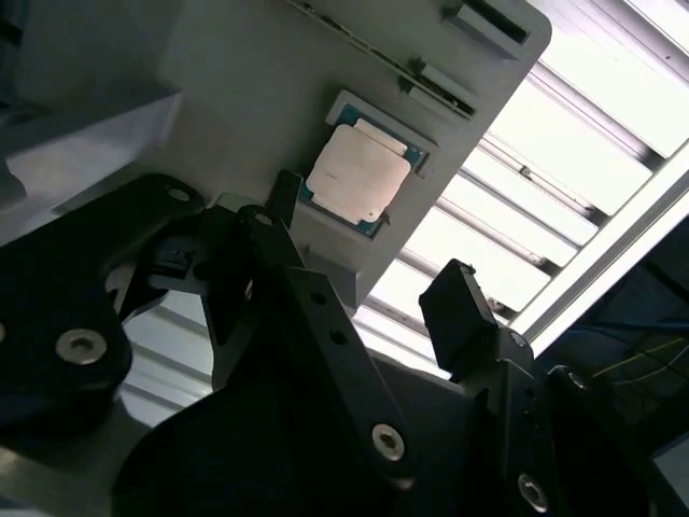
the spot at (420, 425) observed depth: 77 mm
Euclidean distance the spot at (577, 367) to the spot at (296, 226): 1393 mm
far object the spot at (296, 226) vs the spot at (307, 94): the spot at (296, 226)
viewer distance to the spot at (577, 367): 1342 mm
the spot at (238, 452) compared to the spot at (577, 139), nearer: the spot at (238, 452)
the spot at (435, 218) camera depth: 247 mm
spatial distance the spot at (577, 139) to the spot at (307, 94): 146 mm
